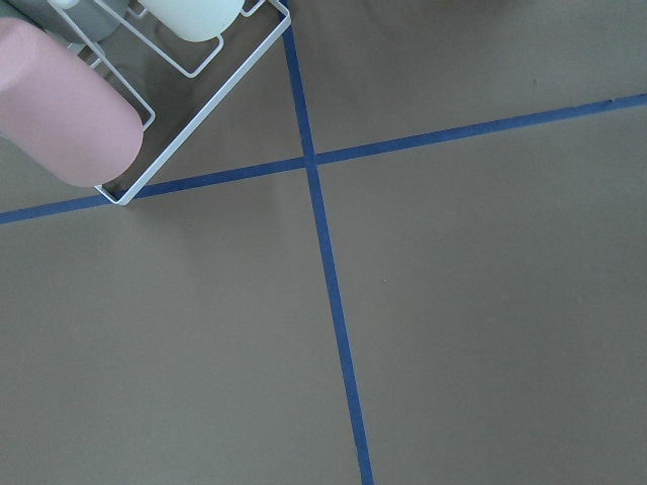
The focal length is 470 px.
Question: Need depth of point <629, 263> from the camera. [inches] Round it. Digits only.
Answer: 16

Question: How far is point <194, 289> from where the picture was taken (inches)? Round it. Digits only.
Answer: 16

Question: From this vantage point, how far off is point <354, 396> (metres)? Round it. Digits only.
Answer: 0.40

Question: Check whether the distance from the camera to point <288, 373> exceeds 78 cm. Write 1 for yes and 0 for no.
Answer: 0

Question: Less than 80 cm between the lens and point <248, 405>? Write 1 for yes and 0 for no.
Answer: 1

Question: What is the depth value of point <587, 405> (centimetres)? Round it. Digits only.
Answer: 40

